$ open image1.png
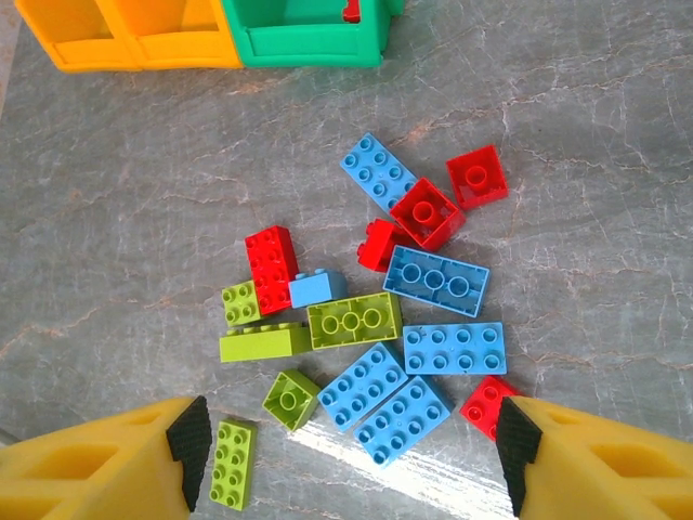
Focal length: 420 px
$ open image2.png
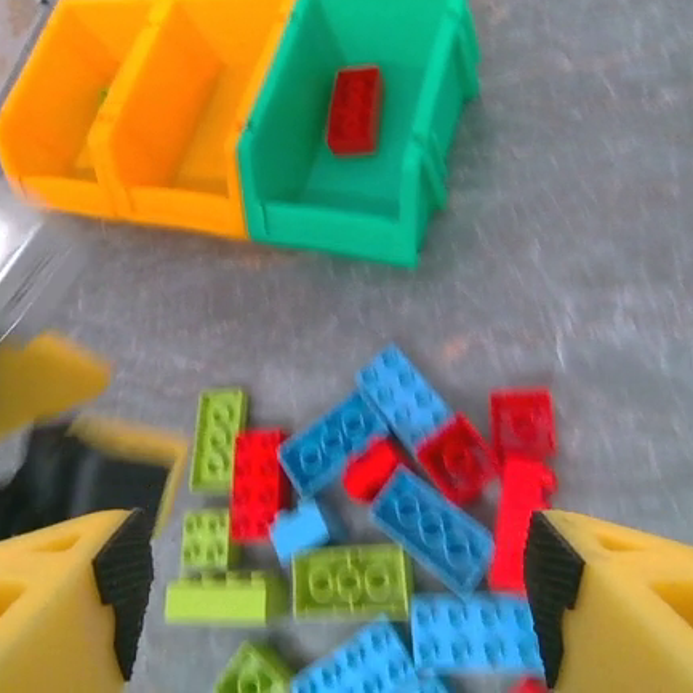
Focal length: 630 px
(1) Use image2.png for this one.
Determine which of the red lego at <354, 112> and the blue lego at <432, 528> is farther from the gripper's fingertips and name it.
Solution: the red lego
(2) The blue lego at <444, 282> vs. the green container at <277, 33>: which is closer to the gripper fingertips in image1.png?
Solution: the blue lego
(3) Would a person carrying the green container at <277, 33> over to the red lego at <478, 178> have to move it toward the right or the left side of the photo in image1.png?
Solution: right
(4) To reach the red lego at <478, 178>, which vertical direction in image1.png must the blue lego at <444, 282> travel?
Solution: up
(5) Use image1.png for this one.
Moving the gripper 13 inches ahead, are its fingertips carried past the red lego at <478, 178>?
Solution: yes
